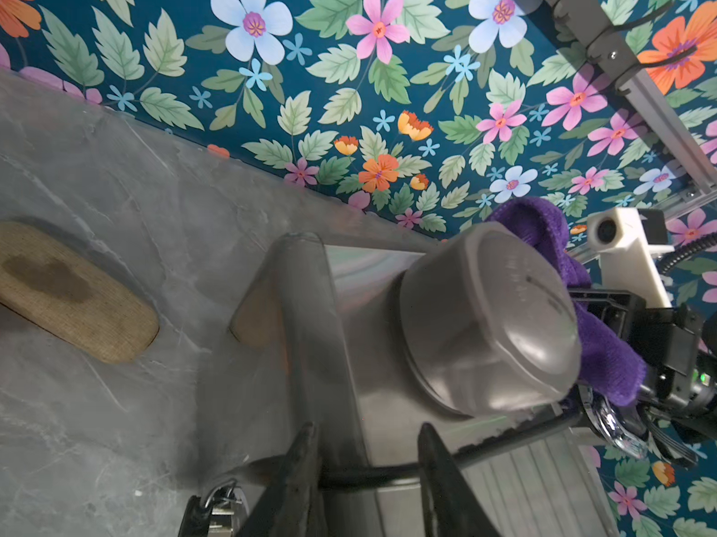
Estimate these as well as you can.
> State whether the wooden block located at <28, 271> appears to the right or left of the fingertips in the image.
left
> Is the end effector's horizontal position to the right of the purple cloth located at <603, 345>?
no
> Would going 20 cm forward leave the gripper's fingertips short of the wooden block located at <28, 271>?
no
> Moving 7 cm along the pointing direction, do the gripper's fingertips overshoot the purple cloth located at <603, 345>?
no
